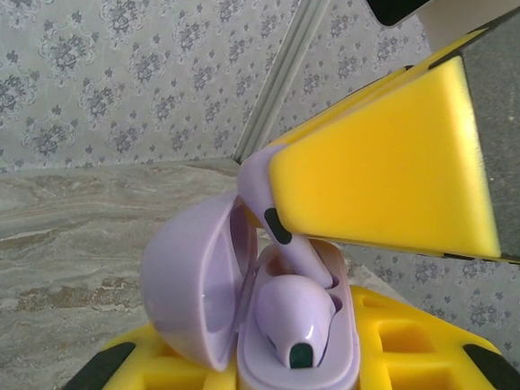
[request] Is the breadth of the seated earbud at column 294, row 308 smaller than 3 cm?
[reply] yep
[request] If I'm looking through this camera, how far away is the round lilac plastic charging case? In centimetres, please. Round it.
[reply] 6
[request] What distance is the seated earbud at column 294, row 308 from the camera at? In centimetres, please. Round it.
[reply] 6
